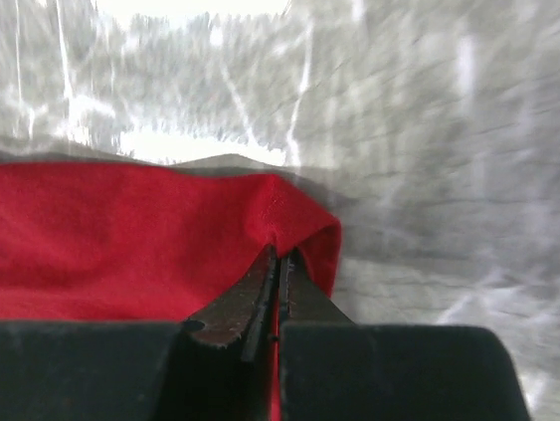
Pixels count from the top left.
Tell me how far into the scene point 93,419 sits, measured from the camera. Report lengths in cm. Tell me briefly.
Point 93,419 sits 3.0 cm from the camera.
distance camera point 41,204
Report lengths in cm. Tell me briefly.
The distance between the lens and point 41,204 is 18.4 cm.
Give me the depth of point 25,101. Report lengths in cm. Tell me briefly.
Point 25,101 sits 16.7 cm from the camera.
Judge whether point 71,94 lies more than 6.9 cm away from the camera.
Yep.
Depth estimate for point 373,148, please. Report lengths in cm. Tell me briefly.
The z-distance from the camera to point 373,148 is 12.8 cm.
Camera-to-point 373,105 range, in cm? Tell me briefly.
Point 373,105 is at a depth of 12.2 cm.
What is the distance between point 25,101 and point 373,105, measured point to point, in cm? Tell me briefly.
Point 25,101 and point 373,105 sit about 14.4 cm from each other.
